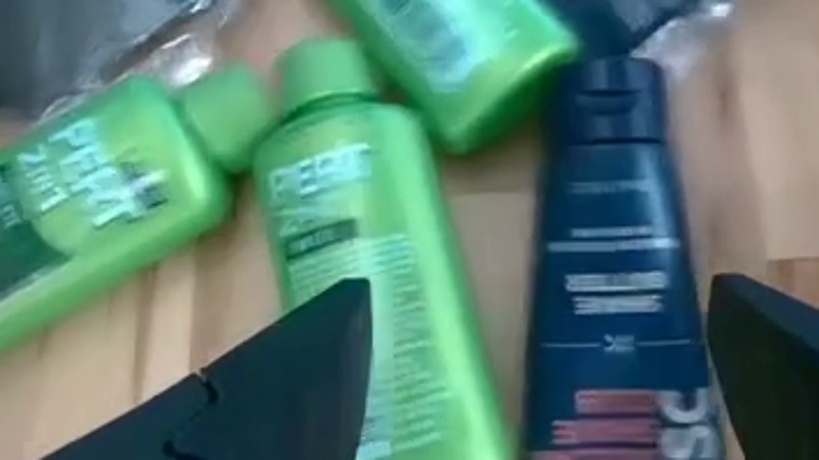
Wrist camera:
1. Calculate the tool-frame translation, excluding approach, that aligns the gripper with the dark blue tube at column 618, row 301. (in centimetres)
right: 1.7cm / down: 2.1cm
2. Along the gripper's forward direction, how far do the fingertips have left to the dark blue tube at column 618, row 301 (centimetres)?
approx. 3.7cm
